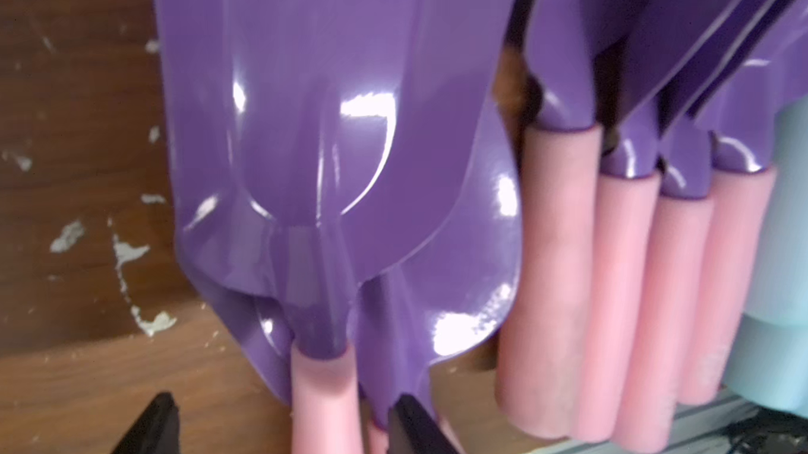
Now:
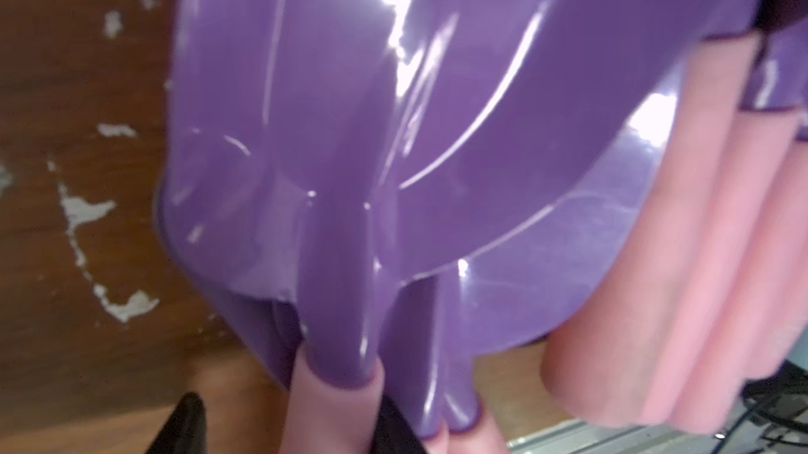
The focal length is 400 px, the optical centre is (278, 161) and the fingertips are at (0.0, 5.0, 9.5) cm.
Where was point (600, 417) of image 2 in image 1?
[537, 428]
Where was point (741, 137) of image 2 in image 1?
[617, 200]
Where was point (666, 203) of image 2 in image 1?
[555, 248]
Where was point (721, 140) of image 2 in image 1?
[590, 201]
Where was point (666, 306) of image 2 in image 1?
[573, 329]
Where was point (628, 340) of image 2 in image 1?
[548, 359]
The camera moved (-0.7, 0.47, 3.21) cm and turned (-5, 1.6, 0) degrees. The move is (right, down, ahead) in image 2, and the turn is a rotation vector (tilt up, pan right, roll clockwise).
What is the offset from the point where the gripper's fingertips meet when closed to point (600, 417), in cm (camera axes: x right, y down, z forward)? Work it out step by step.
Match in image 1: (537, 428)
Lens distortion: small
With the camera's turn undone = (537, 428) rotated by (5, -1.6, 0) degrees = (509, 376)
Disparity in x = 509 - 600 = -91 px
Pixels from centre = 509 - 278 = 231 px
Depth = (focal length · move right - pixels from centre · move ahead) / disparity = (400 · (-0.7) - 231 · 3.21) / (-91) = (-280 - 741.51) / (-91) = -1021.51 / (-91) = 11.2 cm
Right of the camera ≈ 9.0 cm
Down from the camera ≈ 6.7 cm
From the fingertips = (right, down, depth) - fingertips = (9.0, 6.7, 11.2) - (0.0, 5.0, 9.5) = (9.0, 1.7, 1.7) cm
If I closed now, would that point be between the fingertips? no
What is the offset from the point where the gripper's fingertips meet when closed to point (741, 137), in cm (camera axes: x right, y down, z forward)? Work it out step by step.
Match in image 1: (617, 200)
Lens distortion: small
With the camera's turn undone = (617, 200) rotated by (5, -1.6, 0) degrees = (597, 164)
Disparity in x = 597 - 741 = -144 px
Pixels from centre = 597 - 278 = 319 px
Depth = (focal length · move right - pixels from centre · move ahead) / disparity = (400 · (-0.7) - 319 · 3.21) / (-144) = (-280 - 1023.99) / (-144) = -1303.99 / (-144) = 9.1 cm
Right of the camera = (x - centre x) · depth / focal length = (741 - 278) · 9.1 / 400 = 10.5 cm
Down from the camera = (y - centre y) · depth / focal length = (137 - 161) · 9.1 / 400 = -0.5 cm
From the fingertips = (right, down, depth) - fingertips = (10.5, -0.5, 9.1) - (0.0, 5.0, 9.5) = (10.5, -5.5, -0.4) cm
If I closed now, would that point be between the fingertips? no
